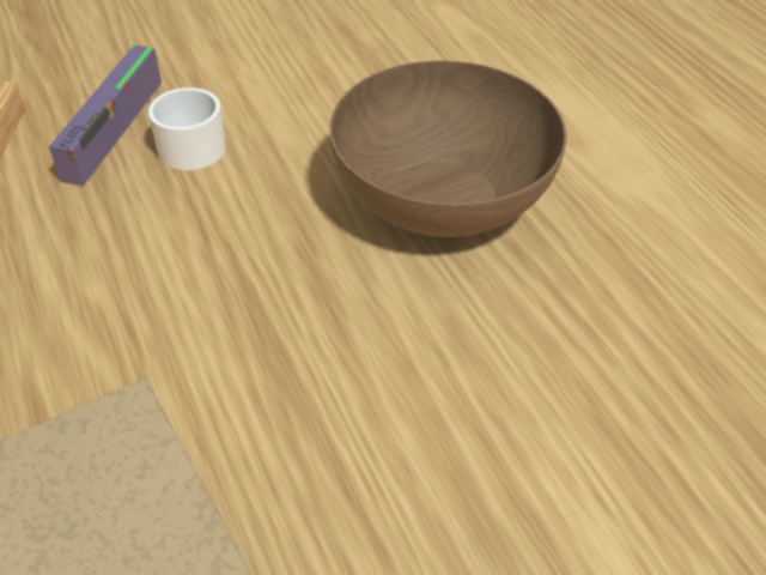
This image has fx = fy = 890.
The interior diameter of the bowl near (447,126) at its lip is 9.2 cm.
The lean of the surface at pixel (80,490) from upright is 90 degrees.
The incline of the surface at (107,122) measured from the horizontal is 90 degrees.
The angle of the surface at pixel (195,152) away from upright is 1 degree.
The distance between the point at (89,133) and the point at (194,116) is 5.0 cm.
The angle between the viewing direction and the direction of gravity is 43 degrees.
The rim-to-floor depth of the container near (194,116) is 2.0 cm.
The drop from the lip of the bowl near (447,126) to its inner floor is 3.7 cm.
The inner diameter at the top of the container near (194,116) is 2.7 cm.
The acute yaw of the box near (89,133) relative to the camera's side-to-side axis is 75 degrees.
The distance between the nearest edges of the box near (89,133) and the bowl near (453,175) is 10.6 cm.
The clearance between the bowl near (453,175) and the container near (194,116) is 5.7 cm.
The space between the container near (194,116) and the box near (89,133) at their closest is 1.9 cm.
